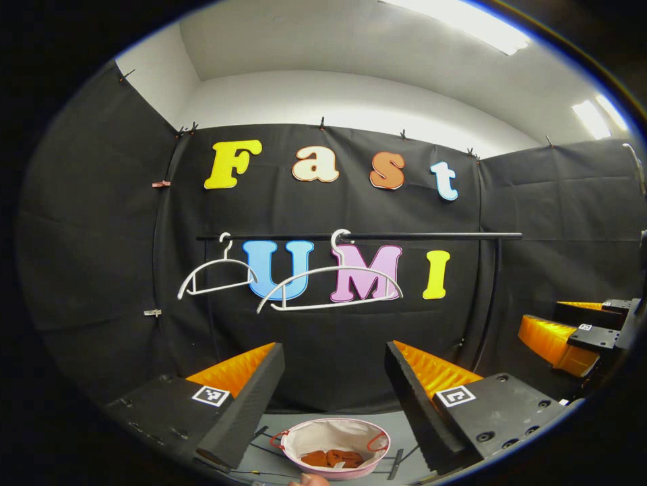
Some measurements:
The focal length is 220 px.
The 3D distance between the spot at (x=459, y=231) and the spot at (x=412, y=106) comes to 126.7 centimeters.
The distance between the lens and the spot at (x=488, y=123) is 136.5 centimeters.
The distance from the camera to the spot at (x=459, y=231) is 107.5 centimeters.
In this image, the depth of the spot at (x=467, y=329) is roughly 105.6 centimeters.
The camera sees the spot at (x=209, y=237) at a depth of 66.9 centimeters.
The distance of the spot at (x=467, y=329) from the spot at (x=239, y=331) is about 136.1 centimeters.
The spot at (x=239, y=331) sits 95.5 centimeters from the camera.
